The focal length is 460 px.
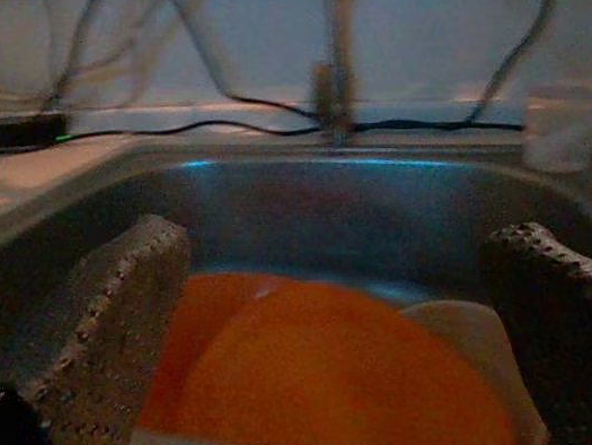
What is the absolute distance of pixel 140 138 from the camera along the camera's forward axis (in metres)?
0.599

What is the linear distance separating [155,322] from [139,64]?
1.918 feet

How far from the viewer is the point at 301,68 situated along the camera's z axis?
21.28 inches

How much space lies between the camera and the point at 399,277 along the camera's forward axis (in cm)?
50.4

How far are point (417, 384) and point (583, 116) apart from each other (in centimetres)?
26.6

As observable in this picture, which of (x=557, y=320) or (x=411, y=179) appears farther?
(x=411, y=179)

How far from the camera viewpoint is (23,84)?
641mm

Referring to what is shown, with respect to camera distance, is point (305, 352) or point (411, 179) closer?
point (305, 352)

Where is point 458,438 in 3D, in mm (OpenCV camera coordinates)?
(107, 142, 299)

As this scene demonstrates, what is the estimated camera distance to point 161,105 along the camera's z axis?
61.8 centimetres

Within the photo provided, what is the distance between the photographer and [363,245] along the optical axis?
50.6 cm

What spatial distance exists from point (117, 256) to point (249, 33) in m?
0.511

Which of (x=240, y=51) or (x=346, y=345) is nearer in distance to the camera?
(x=346, y=345)

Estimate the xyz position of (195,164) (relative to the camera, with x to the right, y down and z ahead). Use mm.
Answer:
(-115, -67, 519)

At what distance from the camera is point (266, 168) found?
50.8 cm

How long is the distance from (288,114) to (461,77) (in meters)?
0.211

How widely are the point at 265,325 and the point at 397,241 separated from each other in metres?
0.182

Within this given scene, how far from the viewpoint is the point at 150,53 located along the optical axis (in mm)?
576

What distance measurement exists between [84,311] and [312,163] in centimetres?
43.9

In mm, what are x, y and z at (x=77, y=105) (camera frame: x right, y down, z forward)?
(-312, -167, 638)

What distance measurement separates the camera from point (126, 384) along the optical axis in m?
0.073

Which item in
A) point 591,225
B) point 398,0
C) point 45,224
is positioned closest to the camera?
point 591,225

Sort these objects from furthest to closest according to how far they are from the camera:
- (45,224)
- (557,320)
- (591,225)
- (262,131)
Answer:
1. (262,131)
2. (45,224)
3. (591,225)
4. (557,320)
